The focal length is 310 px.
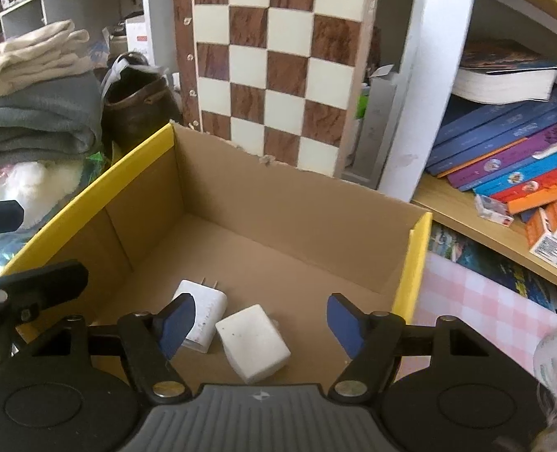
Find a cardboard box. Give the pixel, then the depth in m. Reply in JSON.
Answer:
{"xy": [294, 206], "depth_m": 0.265}

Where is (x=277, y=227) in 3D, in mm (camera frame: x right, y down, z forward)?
(-1, 2, 295)

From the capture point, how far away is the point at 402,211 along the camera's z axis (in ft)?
0.718

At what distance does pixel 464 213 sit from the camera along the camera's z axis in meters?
0.335

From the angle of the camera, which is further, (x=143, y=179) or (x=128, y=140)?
(x=128, y=140)

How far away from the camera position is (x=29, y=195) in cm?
21.6

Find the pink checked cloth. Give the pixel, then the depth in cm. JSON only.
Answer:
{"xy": [477, 301], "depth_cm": 29.7}

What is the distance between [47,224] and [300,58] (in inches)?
8.19

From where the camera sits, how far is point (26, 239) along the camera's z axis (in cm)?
23.9

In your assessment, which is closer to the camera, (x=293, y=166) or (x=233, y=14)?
(x=233, y=14)

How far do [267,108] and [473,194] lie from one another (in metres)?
0.312

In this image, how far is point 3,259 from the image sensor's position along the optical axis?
0.729ft

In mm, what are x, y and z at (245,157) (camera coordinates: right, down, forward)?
(-27, -57, 252)

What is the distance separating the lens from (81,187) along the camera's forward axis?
279 mm

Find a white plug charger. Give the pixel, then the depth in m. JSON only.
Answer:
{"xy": [204, 315], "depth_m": 0.237}

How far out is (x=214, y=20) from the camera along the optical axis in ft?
0.603

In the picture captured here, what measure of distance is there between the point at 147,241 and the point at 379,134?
0.995 ft

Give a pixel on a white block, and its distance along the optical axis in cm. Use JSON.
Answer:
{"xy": [252, 342], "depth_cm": 22.3}

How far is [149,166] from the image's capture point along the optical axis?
25.5cm

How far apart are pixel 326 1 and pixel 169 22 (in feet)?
1.317

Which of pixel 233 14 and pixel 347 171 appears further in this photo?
pixel 347 171
